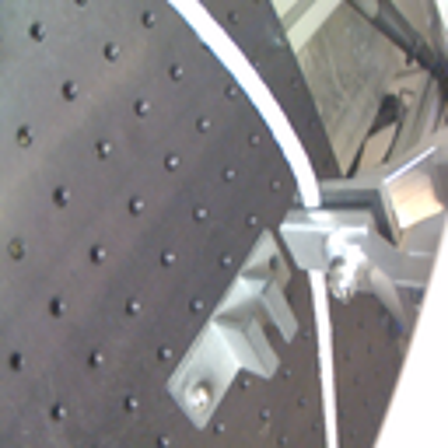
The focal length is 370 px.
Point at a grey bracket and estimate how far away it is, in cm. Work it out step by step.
Position in the image: (232, 341)
Opposite edges: (210, 315), (278, 359)
Size in the image = sqrt((278 - 210)^2 + (359 - 315)^2) = 81 px
Actual size ≈ 3.8 cm
Distance from the camera = focal length * actual size / size in the image = 370 * 3.8 / 81 = 17.4 cm
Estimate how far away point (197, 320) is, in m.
0.186
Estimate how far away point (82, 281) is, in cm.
15.1
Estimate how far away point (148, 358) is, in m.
0.169
